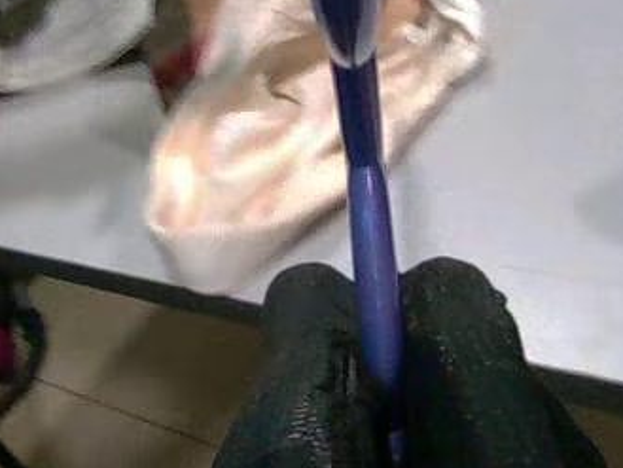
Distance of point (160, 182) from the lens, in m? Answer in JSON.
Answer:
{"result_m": 0.344}
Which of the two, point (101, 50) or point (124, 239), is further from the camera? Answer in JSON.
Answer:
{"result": "point (101, 50)"}
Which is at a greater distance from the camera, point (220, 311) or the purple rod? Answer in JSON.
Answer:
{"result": "point (220, 311)"}
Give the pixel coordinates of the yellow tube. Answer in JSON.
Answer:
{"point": null}
